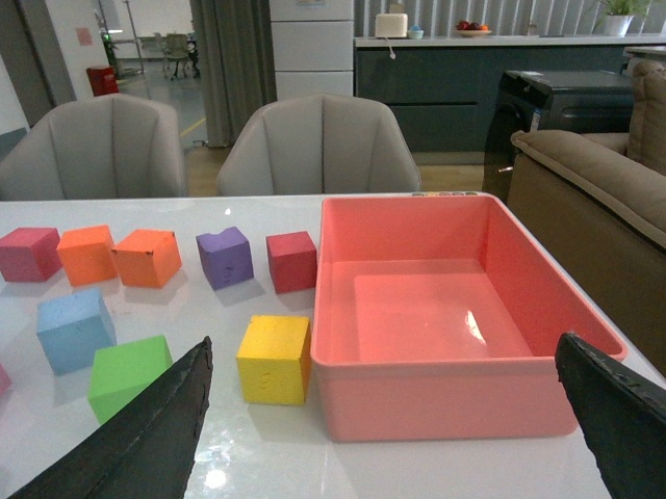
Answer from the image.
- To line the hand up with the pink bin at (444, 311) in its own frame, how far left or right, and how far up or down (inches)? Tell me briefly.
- Move 5.2 inches to the right and 10.1 inches down.
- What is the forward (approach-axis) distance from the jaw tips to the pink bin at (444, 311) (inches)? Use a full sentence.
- Depth-wise, along the approach, the pink bin lies in front of the fingers by 13.5 inches.
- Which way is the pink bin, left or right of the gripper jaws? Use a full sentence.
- The lateral correction needed for the pink bin is to the right.
